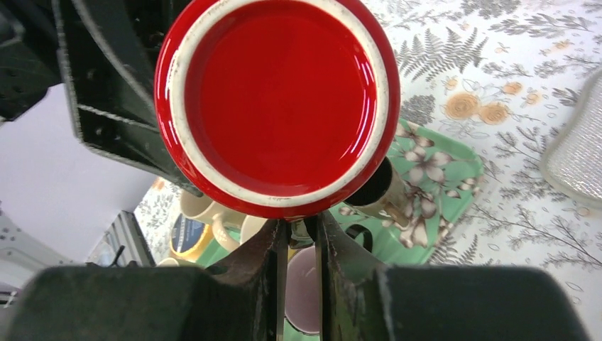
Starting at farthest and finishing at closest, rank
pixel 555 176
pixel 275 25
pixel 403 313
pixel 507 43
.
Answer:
pixel 507 43, pixel 555 176, pixel 275 25, pixel 403 313

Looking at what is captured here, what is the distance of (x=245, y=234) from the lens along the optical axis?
1.240ft

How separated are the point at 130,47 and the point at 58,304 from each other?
13.3 cm

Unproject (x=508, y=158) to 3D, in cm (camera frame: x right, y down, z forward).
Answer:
(22.8, -1.7, 33.9)

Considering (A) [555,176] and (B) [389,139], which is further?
(A) [555,176]

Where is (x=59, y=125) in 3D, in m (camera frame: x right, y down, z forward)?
(-0.557, -0.111, 0.691)

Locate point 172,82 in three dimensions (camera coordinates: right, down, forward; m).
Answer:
(-0.039, -0.027, 0.091)

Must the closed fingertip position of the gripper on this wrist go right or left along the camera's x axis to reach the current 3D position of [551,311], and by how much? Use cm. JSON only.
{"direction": "right", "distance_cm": 2.6}

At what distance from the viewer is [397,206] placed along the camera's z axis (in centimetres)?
33.3

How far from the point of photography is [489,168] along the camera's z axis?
34.7 cm

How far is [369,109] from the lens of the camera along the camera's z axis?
100 mm

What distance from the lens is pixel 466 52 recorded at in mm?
426

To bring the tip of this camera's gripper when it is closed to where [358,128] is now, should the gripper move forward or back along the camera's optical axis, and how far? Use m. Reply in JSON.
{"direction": "back", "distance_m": 0.047}

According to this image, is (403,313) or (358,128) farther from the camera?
(358,128)

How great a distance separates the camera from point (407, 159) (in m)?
0.406

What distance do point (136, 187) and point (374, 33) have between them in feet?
2.957

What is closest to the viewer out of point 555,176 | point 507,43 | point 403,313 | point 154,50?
point 403,313

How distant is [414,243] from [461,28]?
0.326 m

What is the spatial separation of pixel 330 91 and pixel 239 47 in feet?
0.104

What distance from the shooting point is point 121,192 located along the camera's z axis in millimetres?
831

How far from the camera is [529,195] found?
314 mm

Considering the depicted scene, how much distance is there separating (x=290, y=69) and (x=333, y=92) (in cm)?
1.6

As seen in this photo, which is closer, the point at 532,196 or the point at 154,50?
the point at 154,50

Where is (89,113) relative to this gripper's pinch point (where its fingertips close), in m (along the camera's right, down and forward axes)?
(-0.110, -0.049, 0.007)

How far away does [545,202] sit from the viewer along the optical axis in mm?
303

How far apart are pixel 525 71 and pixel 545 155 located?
0.122m

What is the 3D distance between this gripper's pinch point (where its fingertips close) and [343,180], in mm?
53
